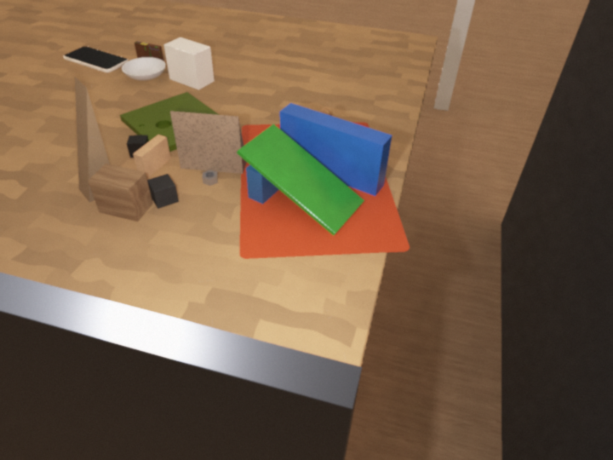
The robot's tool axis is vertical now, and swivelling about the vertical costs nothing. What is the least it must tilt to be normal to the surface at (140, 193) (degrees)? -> 90
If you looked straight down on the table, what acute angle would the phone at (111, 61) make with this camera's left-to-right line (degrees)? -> 29
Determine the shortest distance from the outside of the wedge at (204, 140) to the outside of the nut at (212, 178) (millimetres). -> 13
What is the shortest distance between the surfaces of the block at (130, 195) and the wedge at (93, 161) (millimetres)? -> 10
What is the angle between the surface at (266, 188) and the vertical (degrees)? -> 0
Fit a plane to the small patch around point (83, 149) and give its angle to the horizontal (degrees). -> 75
